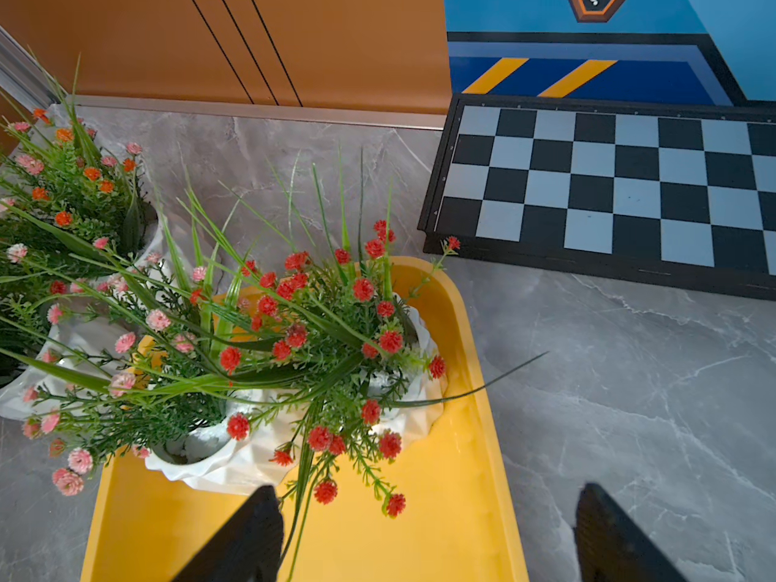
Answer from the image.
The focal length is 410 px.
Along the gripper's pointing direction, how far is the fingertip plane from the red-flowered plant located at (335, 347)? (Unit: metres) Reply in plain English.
Roughly 0.101 m.
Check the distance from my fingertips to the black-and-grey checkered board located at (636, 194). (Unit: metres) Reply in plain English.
Distance is 0.321 m.
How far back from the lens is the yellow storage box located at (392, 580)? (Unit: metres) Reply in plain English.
The camera is 0.272 m from the yellow storage box located at (392, 580).
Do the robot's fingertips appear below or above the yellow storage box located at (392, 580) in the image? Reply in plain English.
The robot's fingertips appear above the yellow storage box located at (392, 580) in the image.
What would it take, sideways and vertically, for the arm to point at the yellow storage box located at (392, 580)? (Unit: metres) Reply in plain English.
That's 0.025 m left and 0.204 m down.
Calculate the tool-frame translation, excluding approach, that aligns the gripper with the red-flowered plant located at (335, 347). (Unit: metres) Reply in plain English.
The alignment correction needed for the red-flowered plant located at (335, 347) in the tool frame is 0.046 m left and 0.032 m down.
